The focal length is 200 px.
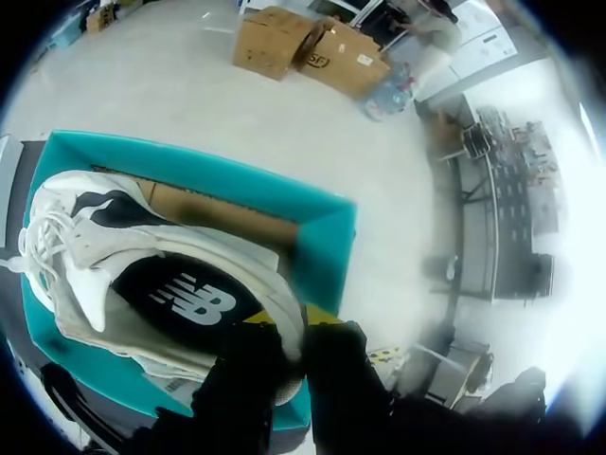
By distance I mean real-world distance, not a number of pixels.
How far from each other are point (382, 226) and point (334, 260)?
4.478 ft

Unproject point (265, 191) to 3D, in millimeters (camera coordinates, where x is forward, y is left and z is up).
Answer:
(214, 34, 41)

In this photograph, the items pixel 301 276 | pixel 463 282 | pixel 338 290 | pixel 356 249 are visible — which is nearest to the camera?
pixel 338 290

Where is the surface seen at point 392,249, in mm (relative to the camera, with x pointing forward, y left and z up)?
(1464, -761, -158)

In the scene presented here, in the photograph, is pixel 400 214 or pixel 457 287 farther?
pixel 457 287

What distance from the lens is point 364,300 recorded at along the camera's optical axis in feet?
4.365

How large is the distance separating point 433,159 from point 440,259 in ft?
3.751

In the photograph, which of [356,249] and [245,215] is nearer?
[245,215]

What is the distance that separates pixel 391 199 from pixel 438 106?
5.394ft

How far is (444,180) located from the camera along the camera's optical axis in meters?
1.899

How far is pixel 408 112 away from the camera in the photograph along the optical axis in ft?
5.799

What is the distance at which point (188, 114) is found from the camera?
3.175 ft

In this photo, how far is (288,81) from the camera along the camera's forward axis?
123.5cm

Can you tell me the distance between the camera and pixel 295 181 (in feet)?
0.596

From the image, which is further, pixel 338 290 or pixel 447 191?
pixel 447 191

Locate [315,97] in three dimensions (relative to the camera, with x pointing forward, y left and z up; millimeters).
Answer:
(1309, -147, 1032)

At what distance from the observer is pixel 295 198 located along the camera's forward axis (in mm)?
218

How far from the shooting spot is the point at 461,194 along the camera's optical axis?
1.851 metres

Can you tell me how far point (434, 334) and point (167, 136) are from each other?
2.986m

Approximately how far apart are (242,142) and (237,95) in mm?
395

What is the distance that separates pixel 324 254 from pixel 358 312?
4.195 feet

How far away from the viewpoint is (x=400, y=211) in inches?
60.03

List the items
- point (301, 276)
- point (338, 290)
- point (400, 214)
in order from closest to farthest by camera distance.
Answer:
point (338, 290)
point (301, 276)
point (400, 214)
